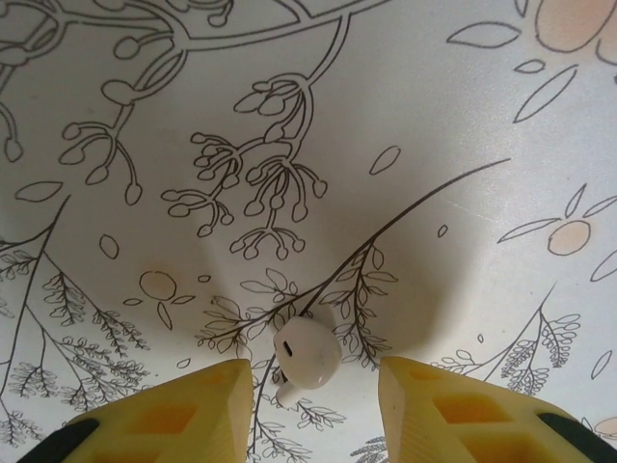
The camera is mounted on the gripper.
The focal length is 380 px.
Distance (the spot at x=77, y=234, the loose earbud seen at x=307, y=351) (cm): 5.7
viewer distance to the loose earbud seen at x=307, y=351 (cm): 8.5
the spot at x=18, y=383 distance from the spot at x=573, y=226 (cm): 15.3
